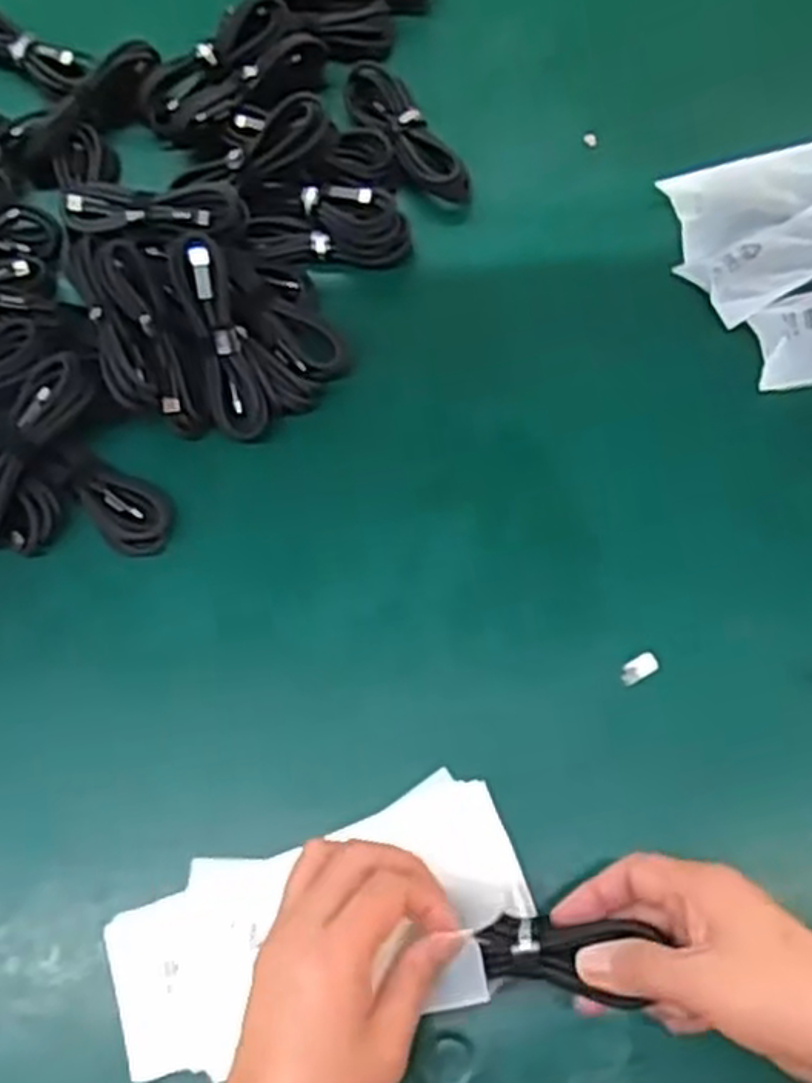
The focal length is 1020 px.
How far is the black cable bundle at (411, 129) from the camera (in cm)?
63.3
